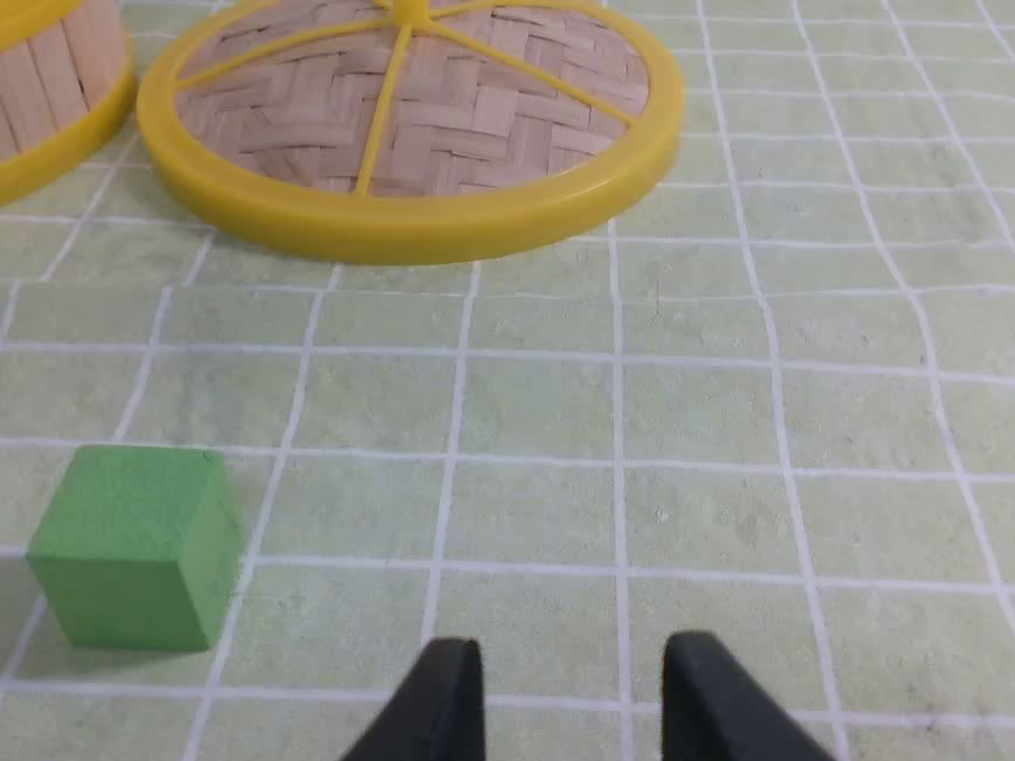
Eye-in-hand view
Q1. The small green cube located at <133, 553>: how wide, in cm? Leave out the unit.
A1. 5.0

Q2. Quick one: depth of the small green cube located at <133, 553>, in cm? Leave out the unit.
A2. 23.2

